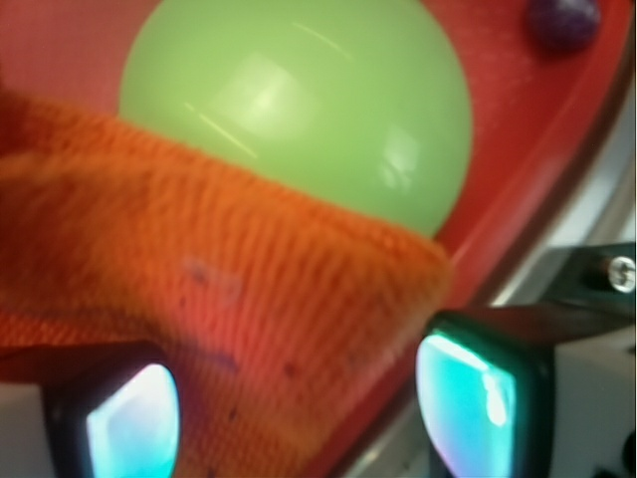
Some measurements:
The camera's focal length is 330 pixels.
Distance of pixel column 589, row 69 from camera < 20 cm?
Yes
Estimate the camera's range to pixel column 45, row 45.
In camera coordinates, pixel column 45, row 45 has a depth of 10.1 cm.
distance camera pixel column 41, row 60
In camera coordinates, pixel column 41, row 60 has a depth of 10.1 cm.
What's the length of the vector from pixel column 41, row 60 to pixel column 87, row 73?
The estimated distance from pixel column 87, row 73 to pixel column 41, row 60 is 1.8 cm.
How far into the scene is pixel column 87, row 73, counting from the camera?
From the viewpoint of this photo, pixel column 87, row 73 is 10.2 cm away.
